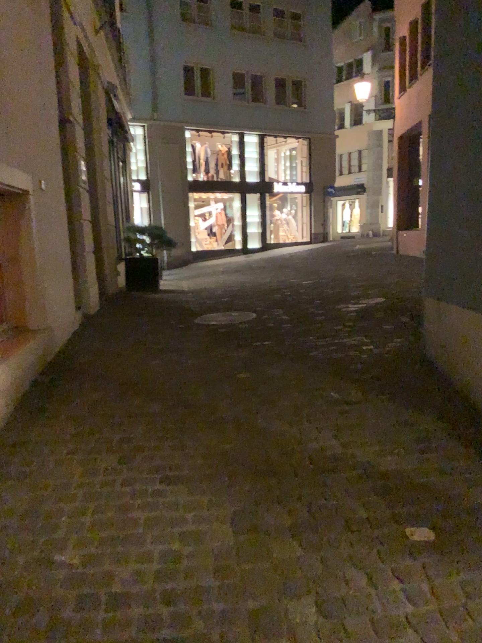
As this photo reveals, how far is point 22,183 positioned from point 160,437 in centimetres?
203

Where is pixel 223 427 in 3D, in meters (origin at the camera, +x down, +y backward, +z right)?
(0.64, -3.06, -0.09)

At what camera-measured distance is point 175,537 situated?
2111mm

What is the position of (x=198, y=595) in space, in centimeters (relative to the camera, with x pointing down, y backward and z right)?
(96, -182, -14)

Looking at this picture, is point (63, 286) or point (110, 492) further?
point (63, 286)

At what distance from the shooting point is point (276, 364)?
4.06 metres

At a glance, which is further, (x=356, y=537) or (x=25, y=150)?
(x=25, y=150)

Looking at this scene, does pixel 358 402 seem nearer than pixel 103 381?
Yes

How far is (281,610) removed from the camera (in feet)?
5.81

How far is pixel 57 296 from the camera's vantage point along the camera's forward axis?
183 inches

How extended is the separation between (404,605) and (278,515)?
641mm

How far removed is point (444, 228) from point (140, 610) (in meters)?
2.95

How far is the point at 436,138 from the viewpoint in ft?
11.5

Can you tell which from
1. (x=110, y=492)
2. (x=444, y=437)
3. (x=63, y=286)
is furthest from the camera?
(x=63, y=286)

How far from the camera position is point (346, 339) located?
4520 millimetres

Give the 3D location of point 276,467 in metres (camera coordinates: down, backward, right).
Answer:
(0.75, -2.63, 0.18)

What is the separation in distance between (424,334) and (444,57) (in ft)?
6.01

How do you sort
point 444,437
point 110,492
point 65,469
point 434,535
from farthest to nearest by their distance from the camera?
1. point 444,437
2. point 65,469
3. point 110,492
4. point 434,535

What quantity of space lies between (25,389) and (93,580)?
1889mm

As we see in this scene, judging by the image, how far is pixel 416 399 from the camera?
3.30 metres

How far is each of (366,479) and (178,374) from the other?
1.80 m

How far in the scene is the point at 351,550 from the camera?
6.63ft

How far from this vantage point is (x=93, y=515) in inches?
88.1
